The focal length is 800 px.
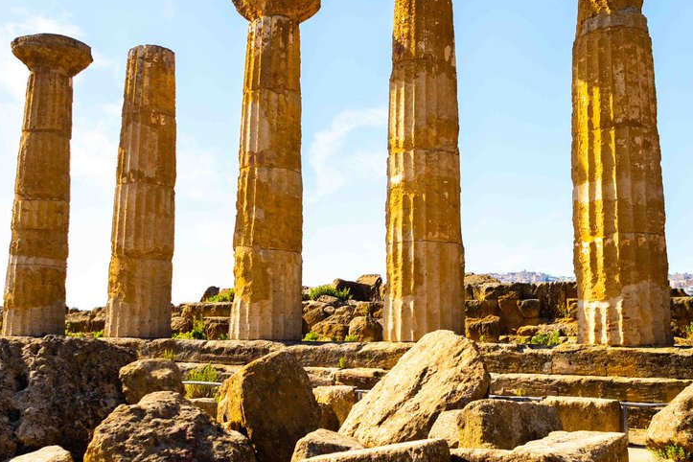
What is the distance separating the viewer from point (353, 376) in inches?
425

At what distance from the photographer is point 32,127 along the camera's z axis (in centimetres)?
1644

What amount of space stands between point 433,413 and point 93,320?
52.5 ft

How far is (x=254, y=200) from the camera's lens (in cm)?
1300

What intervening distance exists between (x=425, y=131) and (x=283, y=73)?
3.08 meters

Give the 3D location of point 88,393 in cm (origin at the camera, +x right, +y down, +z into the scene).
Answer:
(-202, 127, 626)

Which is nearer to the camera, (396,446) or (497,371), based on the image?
(396,446)

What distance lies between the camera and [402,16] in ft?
39.7

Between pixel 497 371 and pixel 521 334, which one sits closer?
pixel 497 371

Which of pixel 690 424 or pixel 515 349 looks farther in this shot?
pixel 515 349

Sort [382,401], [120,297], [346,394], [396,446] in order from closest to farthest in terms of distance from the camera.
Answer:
[396,446]
[382,401]
[346,394]
[120,297]

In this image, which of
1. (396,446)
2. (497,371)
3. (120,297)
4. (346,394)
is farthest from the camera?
(120,297)

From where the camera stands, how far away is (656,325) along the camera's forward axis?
9951 mm

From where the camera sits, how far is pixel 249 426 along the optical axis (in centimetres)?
572

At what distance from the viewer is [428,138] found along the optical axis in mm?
11675

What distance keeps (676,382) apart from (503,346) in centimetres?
218

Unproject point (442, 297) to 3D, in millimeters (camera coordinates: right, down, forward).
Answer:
(1349, 937, 11291)

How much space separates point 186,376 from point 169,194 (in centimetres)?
438

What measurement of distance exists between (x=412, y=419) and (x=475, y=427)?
2.71 ft

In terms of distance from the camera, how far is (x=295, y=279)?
1299 cm

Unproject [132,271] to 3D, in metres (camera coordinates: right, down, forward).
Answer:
(-3.85, 0.73, 14.42)

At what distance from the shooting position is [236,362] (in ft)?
40.4

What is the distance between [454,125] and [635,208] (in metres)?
2.97
